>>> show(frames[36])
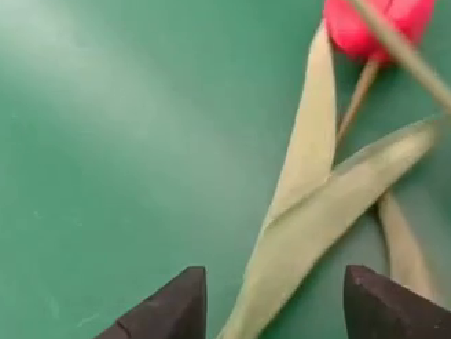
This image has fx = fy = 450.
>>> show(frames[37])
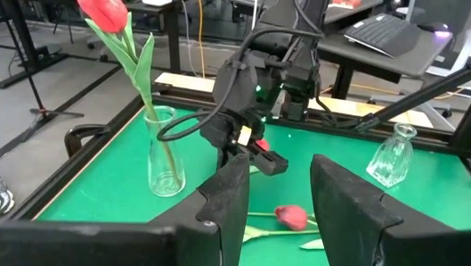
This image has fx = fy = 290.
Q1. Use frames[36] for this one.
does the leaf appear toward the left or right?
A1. Right.

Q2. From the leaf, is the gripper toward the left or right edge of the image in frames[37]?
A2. Left.

